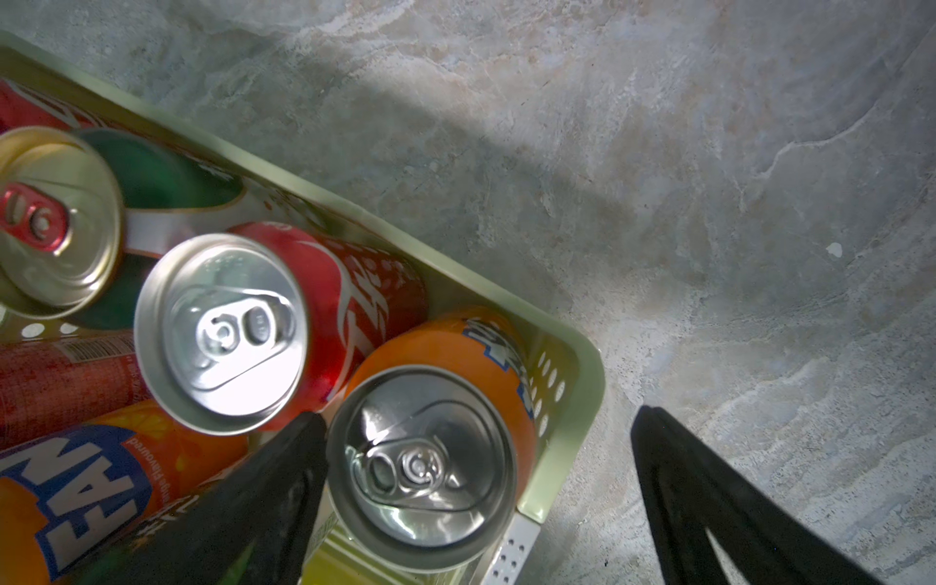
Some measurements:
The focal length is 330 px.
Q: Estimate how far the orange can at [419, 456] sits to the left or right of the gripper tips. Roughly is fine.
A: 2 centimeters left
